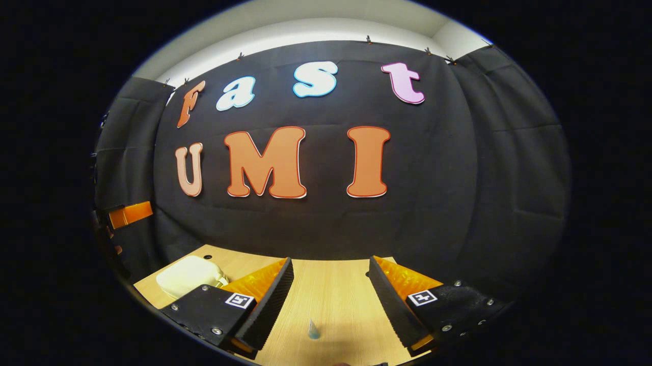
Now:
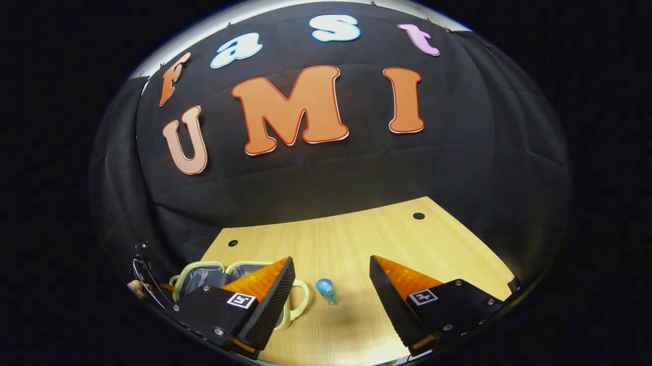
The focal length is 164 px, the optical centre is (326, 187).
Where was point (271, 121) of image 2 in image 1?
[247, 173]
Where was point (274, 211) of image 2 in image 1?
[244, 243]
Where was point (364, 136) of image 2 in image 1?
[322, 197]
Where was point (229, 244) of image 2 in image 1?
[204, 257]
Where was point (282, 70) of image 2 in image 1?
[262, 127]
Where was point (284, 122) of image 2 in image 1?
[256, 175]
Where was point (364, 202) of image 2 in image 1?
[320, 254]
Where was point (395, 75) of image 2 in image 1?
[358, 136]
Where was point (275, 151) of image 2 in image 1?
[248, 197]
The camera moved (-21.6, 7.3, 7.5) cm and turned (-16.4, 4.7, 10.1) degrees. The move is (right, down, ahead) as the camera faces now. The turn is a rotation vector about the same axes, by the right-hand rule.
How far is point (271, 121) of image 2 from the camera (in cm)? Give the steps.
Match in image 1: (247, 173)
Lens distortion: too large to triangulate
Depth ≈ 49.0 cm
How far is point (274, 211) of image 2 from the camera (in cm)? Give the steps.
Match in image 1: (244, 243)
Lens distortion: too large to triangulate
Depth ≈ 70.3 cm
